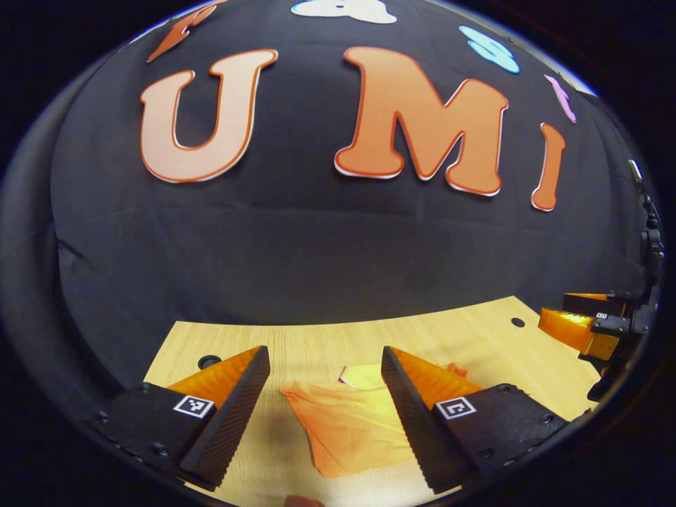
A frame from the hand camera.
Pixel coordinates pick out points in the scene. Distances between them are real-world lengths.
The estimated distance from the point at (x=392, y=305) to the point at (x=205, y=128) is 62.0 cm.
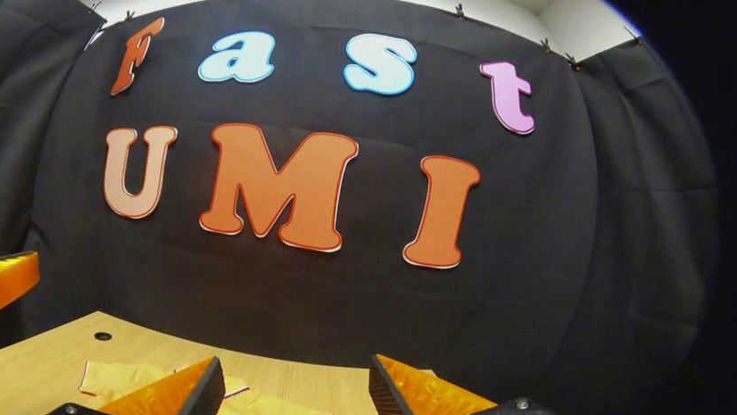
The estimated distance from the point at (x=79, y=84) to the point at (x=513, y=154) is 142.9 cm.
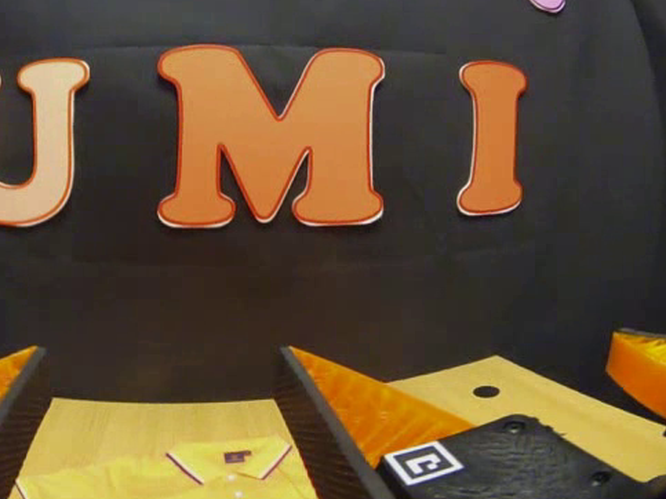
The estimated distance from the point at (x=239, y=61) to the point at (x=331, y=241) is 37.7 cm.
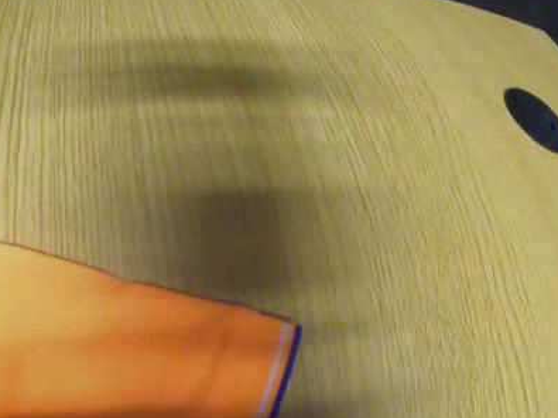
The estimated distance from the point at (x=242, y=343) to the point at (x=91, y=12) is 20.6 cm.
